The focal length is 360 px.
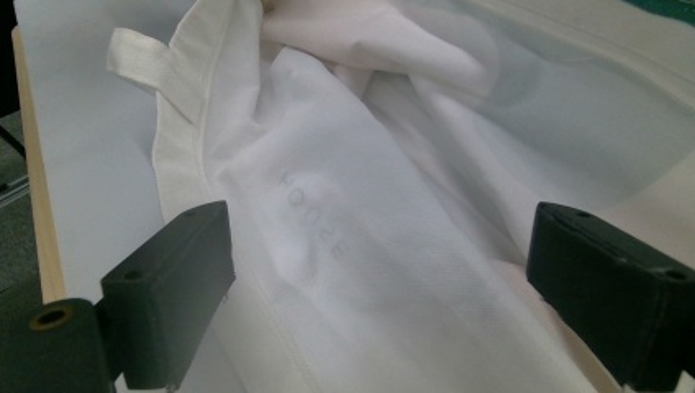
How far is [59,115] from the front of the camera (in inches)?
11.73

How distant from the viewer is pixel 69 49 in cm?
35.1

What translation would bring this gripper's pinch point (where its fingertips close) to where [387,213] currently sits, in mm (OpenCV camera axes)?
(8, -2, 32)

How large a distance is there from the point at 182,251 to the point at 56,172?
262 millimetres

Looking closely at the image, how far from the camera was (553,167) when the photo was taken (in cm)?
18.1

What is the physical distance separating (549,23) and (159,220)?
0.784ft

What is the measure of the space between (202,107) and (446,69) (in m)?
0.141

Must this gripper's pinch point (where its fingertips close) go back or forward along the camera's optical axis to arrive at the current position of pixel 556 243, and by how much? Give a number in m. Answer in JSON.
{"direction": "back", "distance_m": 0.028}

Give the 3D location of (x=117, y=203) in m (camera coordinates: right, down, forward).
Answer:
(-0.153, 0.004, 0.236)

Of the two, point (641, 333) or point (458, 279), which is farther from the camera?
point (458, 279)

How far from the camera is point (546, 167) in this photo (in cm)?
18.2

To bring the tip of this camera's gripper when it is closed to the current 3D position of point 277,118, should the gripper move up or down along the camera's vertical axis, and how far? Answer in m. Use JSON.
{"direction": "up", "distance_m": 0.052}

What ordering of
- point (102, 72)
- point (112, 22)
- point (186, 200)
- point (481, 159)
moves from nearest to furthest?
1. point (186, 200)
2. point (481, 159)
3. point (102, 72)
4. point (112, 22)

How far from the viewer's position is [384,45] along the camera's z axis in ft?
0.700

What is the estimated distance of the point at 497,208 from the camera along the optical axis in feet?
0.584

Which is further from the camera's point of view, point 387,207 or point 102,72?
point 102,72

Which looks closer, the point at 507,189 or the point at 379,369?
the point at 379,369

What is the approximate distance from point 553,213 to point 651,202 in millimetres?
104

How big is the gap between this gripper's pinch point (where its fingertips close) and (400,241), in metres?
0.031

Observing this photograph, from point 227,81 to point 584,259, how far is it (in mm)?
204

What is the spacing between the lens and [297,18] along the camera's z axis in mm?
242

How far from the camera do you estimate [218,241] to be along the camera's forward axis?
0.090 meters

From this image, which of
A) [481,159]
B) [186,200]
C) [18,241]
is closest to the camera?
[186,200]

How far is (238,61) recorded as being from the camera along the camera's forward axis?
0.730 ft

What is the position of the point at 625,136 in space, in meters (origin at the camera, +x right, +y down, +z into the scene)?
(0.126, -0.027, 0.159)

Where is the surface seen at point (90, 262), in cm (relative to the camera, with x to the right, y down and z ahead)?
(-15.5, 4.0, 21.4)

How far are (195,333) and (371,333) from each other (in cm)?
8.8
